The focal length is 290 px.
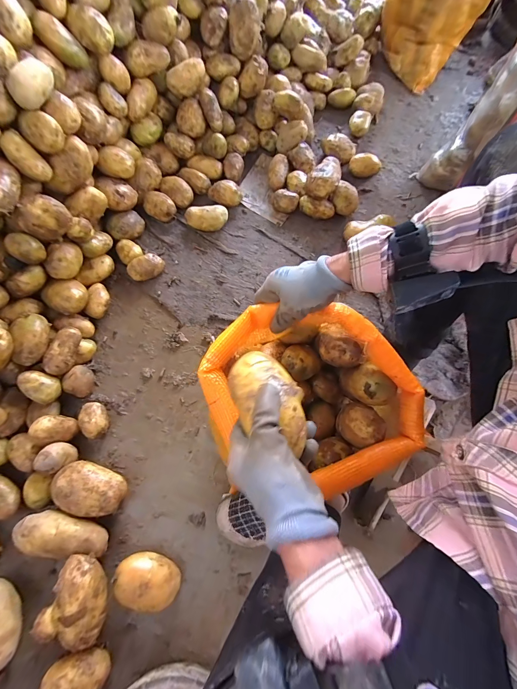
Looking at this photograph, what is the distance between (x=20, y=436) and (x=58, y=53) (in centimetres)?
76.4

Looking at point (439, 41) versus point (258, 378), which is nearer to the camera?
point (258, 378)

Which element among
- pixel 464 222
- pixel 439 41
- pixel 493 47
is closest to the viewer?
pixel 464 222

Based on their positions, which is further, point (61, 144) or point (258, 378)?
point (61, 144)

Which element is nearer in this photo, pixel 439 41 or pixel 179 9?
pixel 179 9

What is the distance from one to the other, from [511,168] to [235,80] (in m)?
0.71

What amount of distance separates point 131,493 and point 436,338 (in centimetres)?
62.2

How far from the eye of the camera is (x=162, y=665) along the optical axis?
17.92 inches

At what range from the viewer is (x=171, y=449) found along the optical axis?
0.59m

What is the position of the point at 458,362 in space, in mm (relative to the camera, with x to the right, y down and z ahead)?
(438, 40, 625)

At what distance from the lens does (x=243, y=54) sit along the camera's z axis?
72.5 cm

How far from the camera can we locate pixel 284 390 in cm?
30.4

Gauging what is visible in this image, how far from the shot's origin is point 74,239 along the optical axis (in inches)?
24.02

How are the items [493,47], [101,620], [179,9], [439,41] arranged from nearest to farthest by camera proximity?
[101,620] < [179,9] < [439,41] < [493,47]

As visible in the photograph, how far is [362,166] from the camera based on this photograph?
794mm

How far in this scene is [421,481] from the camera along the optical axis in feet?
1.21

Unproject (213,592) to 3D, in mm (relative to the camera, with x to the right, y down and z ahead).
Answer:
(-80, 442, 511)

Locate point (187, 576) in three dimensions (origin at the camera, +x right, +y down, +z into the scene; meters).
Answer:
(-0.129, 0.424, 0.521)

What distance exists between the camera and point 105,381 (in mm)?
631

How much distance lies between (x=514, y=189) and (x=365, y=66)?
958 mm

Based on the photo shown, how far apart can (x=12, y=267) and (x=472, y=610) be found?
82.1 cm

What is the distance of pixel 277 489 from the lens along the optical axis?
23.2cm

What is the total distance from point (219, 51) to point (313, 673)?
109.5 centimetres
